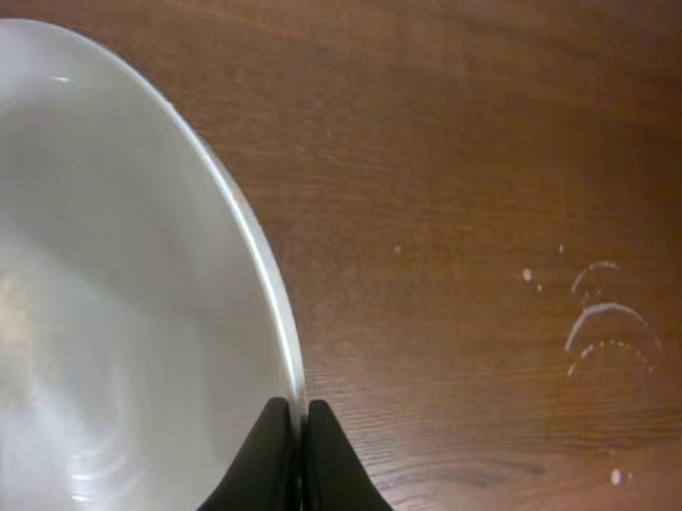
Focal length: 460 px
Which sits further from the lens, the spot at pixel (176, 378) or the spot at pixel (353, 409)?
spot at pixel (353, 409)
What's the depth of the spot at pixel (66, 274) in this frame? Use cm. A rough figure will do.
12
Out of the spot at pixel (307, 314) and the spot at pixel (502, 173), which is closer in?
spot at pixel (307, 314)
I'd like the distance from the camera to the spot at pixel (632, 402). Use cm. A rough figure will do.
39
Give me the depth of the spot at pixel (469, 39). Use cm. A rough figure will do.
34
